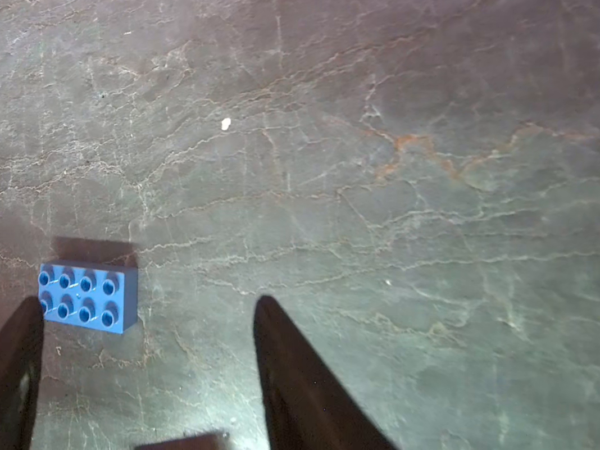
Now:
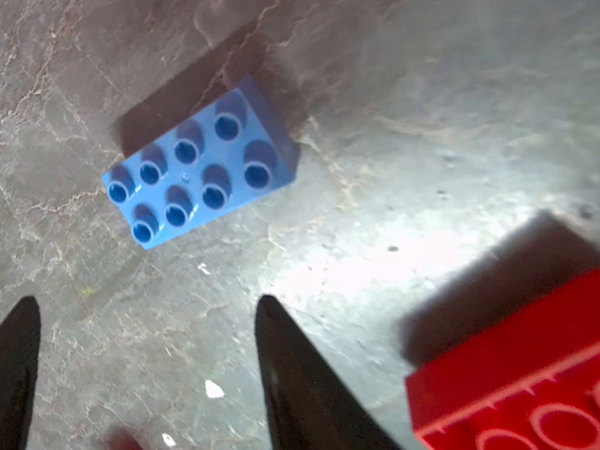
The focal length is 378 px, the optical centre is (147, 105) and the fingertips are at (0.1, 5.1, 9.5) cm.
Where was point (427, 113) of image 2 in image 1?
[193, 344]
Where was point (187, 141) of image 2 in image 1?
[88, 279]
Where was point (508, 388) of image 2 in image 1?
out of view
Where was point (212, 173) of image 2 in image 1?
[88, 303]
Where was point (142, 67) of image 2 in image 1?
[95, 223]
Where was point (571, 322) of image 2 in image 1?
out of view
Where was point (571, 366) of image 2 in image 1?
out of view
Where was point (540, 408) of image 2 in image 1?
out of view
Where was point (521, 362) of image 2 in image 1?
out of view
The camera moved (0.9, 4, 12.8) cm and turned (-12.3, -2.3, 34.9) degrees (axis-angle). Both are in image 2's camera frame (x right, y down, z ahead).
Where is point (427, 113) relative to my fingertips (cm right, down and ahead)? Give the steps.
In image 1: (193, 344)
Lens distortion: small, but non-square pixels can throw off triangulation
Estimated depth: about 11.0 cm
Right of the camera = (x - centre x) * depth / focal length = (427 - 147) * 11.0 / 378 = 8.1 cm
Down from the camera = (y - centre y) * depth / focal length = (113 - 105) * 11.0 / 378 = 0.2 cm
Offset = (right, down, depth) - fingertips = (8.1, 0.2, 11.0) - (0.1, 5.1, 9.5) = (8.0, -4.9, 1.5) cm
Would the fingertips close on that exact spot? no
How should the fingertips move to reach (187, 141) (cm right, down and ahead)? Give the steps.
In image 1: (88, 279)
Lens distortion: small, but non-square pixels can throw off triangulation
Estimated depth: about 12.0 cm
Right of the camera = (x - centre x) * depth / focal length = (187 - 147) * 12.0 / 378 = 1.3 cm
Down from the camera = (y - centre y) * depth / focal length = (141 - 105) * 12.0 / 378 = 1.1 cm
Offset = (right, down, depth) - fingertips = (1.3, 1.1, 12.0) - (0.1, 5.1, 9.5) = (1.2, -4.0, 2.5) cm
Would the fingertips close on that exact spot? no
